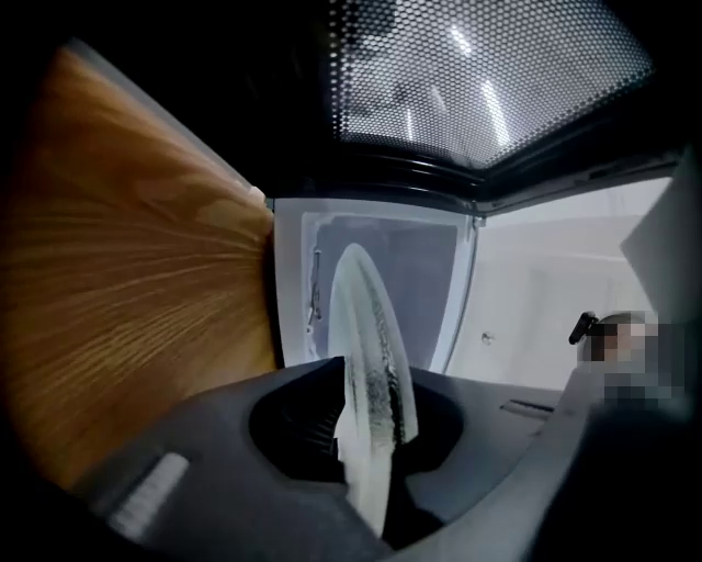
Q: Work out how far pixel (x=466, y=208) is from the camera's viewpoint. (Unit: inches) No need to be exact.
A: 5
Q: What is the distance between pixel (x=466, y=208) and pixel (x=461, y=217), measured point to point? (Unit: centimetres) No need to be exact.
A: 2
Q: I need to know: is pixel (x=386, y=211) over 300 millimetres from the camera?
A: Nope.
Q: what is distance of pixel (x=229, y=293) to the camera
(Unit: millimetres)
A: 123
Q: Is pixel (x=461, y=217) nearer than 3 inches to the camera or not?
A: Nope.
